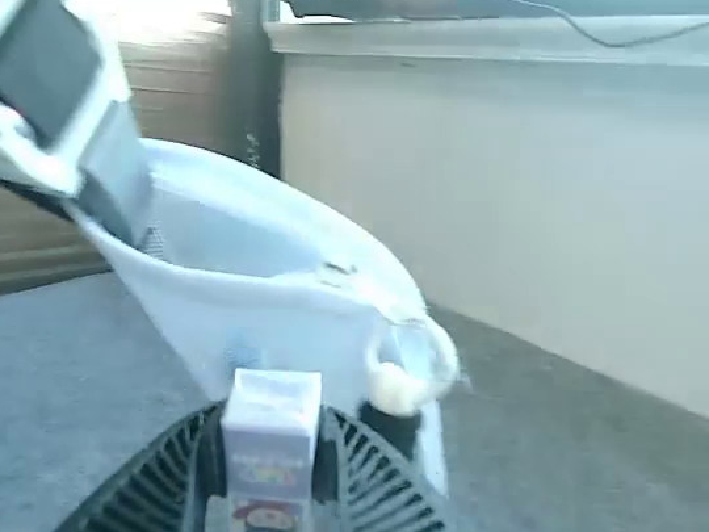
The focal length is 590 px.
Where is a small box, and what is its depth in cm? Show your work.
Pixel: (269, 421)
Endpoints: (229, 494), (312, 499)
Apparent span = √((312 − 229)² + (499 − 494)²) = 83 px
Physical span ≈ 1.7 cm
Depth = focal length × physical span ÷ apparent span = 590 × 1.7 ÷ 83 = 12.1 cm
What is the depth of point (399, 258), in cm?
67.3
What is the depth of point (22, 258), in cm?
65.2
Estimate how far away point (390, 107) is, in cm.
62.8
